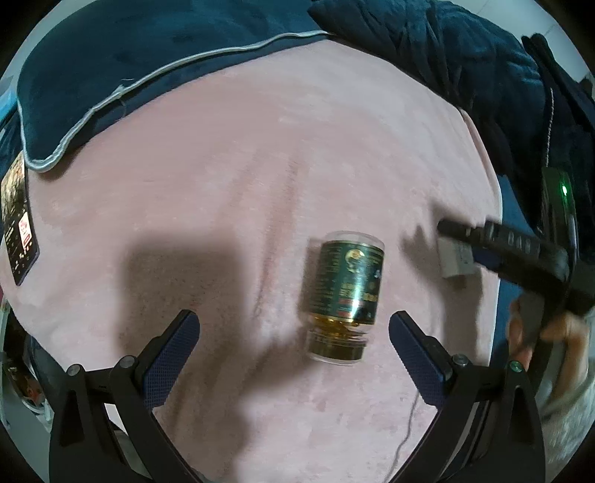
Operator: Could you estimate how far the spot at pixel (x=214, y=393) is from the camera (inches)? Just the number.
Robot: 5.0
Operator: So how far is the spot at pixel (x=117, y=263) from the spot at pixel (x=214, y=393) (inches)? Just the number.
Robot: 4.6
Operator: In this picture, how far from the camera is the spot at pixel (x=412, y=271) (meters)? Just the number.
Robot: 0.200
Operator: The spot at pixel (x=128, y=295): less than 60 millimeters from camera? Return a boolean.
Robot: false
